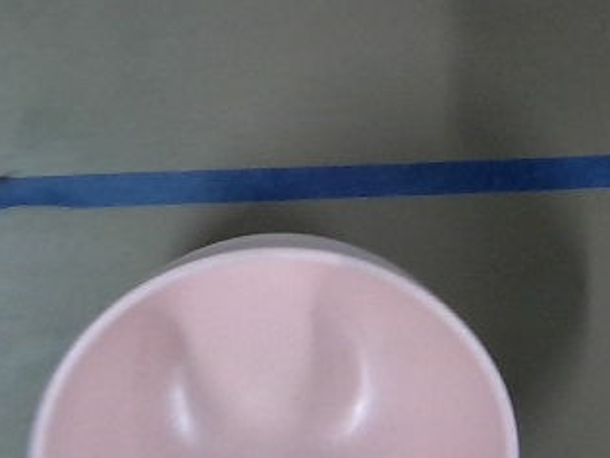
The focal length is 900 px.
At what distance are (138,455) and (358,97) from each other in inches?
4.74

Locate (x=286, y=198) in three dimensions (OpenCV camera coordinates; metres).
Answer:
(-0.005, -0.009, 0.260)

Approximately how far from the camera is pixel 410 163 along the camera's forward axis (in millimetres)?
257

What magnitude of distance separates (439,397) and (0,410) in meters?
0.133

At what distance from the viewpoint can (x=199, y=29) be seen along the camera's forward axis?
0.804 ft

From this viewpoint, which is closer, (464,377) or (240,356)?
(464,377)

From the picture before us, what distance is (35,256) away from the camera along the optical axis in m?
0.264

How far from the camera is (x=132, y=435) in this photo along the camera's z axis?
0.262 metres

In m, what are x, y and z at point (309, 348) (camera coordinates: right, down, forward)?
(0.001, 0.036, 0.271)

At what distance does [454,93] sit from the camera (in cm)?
25.1

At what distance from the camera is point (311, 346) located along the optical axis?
27.1 cm

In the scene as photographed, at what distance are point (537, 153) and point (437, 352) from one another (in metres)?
0.065

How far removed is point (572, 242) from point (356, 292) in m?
0.067

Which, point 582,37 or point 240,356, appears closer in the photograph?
point 582,37

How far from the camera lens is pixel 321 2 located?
9.58 inches

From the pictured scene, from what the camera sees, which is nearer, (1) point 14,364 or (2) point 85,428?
(2) point 85,428

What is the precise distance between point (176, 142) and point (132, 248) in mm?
35

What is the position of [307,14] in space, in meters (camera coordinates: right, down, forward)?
(0.001, -0.059, 0.244)

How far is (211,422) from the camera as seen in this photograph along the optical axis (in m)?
0.278

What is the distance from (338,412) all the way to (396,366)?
0.088 ft

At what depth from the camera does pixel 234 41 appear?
0.807 feet
